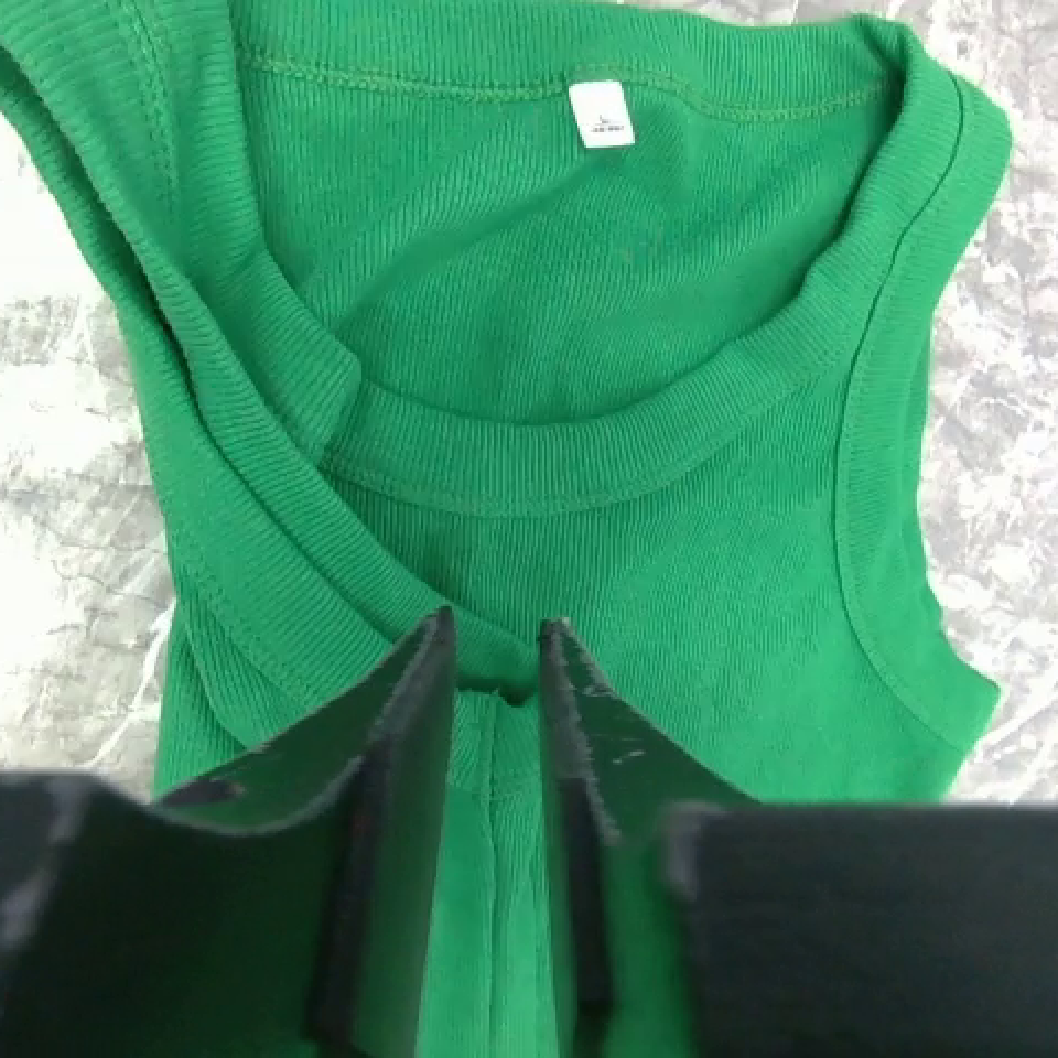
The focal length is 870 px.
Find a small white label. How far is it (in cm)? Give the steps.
Pixel: (600, 100)
Edge pixels: (593, 81), (609, 145)
Apparent span = √((609 − 593)² + (145 − 81)²) = 66 px
True span ≈ 1.5 cm
Distance = focal length × true span / apparent span = 870 × 1.5 / 66 = 19.8 cm
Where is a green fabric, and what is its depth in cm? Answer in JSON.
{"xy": [497, 369], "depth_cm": 21.1}
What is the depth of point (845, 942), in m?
0.030
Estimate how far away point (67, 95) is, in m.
0.145
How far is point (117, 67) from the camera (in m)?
0.151
